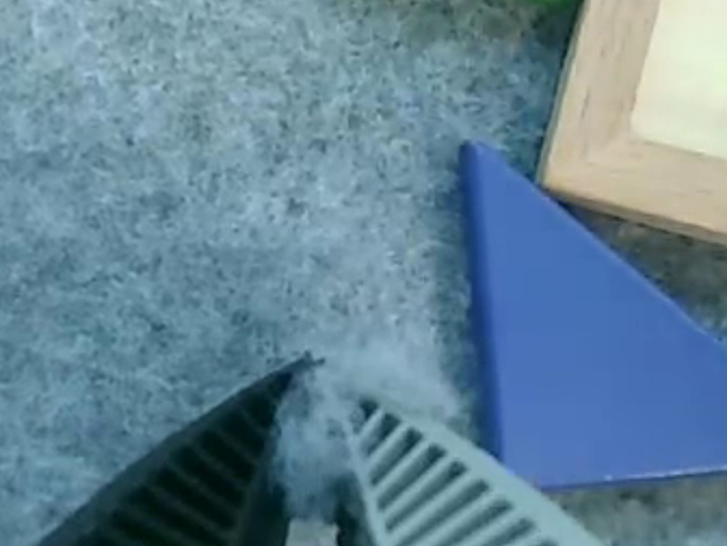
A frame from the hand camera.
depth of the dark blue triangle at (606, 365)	12 cm.
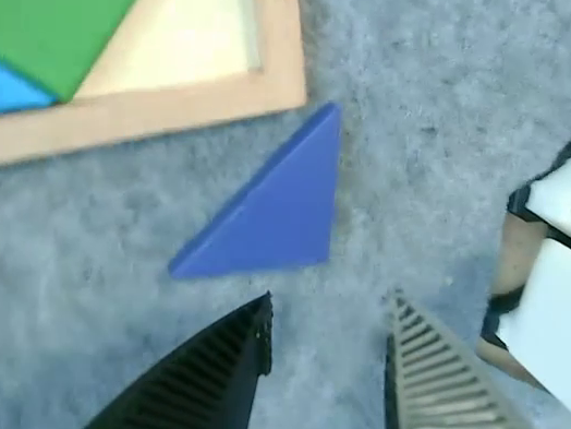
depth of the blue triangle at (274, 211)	14 cm.
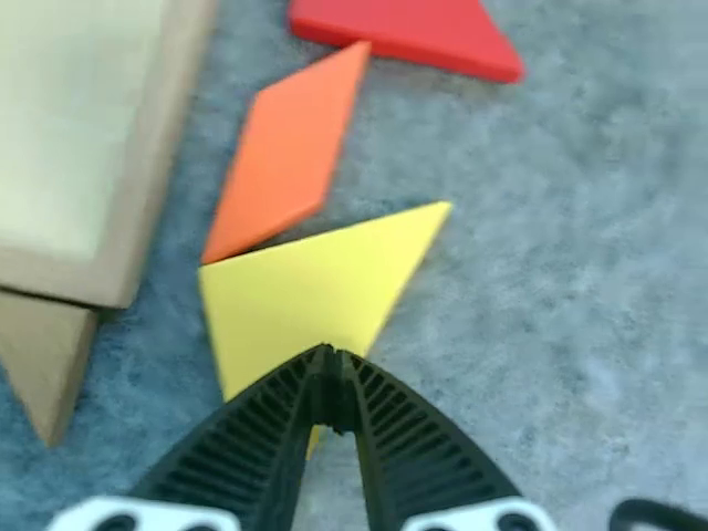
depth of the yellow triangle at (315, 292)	12 cm.
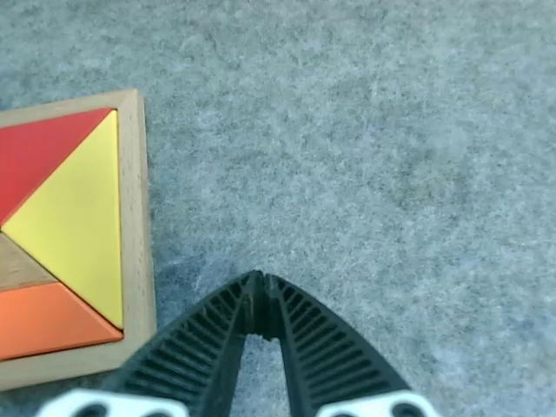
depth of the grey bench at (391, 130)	18 cm.
